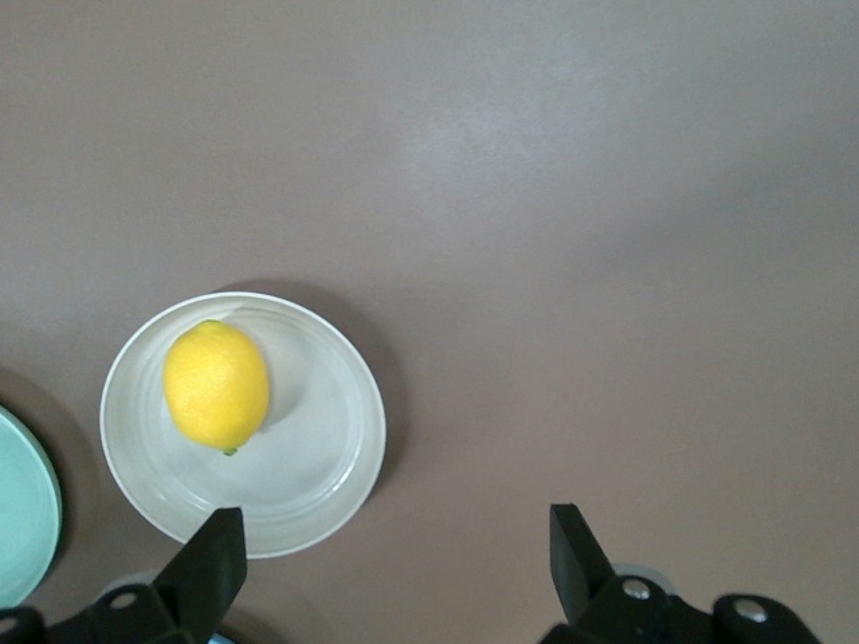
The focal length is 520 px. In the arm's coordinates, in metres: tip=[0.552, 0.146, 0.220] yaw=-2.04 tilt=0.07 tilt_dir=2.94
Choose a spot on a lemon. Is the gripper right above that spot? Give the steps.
Lemon: pixel (216, 379)
Where the gripper would land: (409, 351)
Gap right in the picture ≈ -0.117 m
Gap up in the picture ≈ -0.001 m
Picture right, in the arm's axes = (cos(yaw), sin(yaw)) = (cos(-2.04), sin(-2.04)) = (-0.452, -0.892)
Picture up, in the arm's axes = (-sin(yaw), cos(yaw)) = (0.892, -0.452)
Move = gap right · picture right + gap up · picture up = -0.117 · (-0.452, -0.892) + (-0.001) · (0.892, -0.452) = (0.052, 0.105) m
Goal = tip + move = (0.552, 0.146) + (0.052, 0.105) = (0.604, 0.251) m
Distance to move = √(0.052² + 0.105²) = 0.117 m
Lined up (within 0.02 m)? 0.117 ≥ 0.02, so no
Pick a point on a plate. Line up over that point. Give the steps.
Plate: pixel (302, 475)
Where the gripper would land: (409, 351)
Gap right in the picture ≈ -0.080 m
Gap up in the picture ≈ -0.091 m
Picture right, in the arm's axes = (cos(yaw), sin(yaw)) = (cos(-2.04), sin(-2.04)) = (-0.452, -0.892)
Picture up, in the arm's axes = (-sin(yaw), cos(yaw)) = (0.892, -0.452)
Move = gap right · picture right + gap up · picture up = -0.080 · (-0.452, -0.892) + (-0.091) · (0.892, -0.452) = (-0.045, 0.112) m
Goal = tip + move = (0.552, 0.146) + (-0.045, 0.112) = (0.507, 0.258) m
Distance to move = √((-0.045)² + 0.112²) = 0.121 m
Lined up already (within 0.02 m)? 0.121 ≥ 0.02, so no
